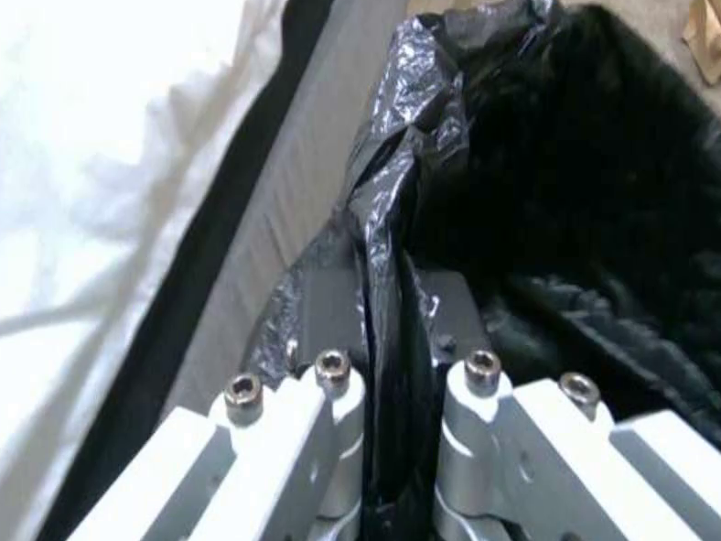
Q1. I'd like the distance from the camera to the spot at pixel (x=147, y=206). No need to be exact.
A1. 12 inches

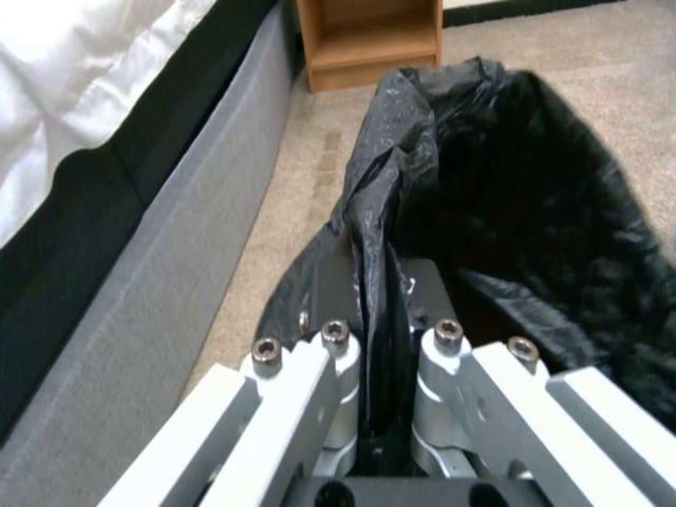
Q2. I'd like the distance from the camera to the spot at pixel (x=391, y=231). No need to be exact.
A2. 5 inches

